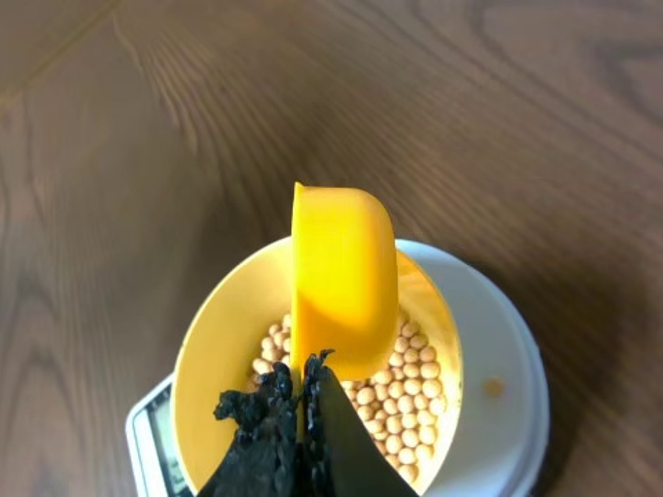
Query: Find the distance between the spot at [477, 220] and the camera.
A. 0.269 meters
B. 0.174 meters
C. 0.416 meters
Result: A
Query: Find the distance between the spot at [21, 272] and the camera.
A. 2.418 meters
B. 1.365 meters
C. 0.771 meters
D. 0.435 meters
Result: D
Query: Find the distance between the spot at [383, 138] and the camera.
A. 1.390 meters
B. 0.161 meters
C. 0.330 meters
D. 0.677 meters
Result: C
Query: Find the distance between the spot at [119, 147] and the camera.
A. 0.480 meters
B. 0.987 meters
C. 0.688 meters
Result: A
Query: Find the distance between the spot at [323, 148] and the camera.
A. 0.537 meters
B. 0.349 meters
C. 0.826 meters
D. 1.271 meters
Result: B
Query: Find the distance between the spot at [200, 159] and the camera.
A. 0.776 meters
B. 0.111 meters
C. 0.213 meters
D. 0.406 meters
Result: D
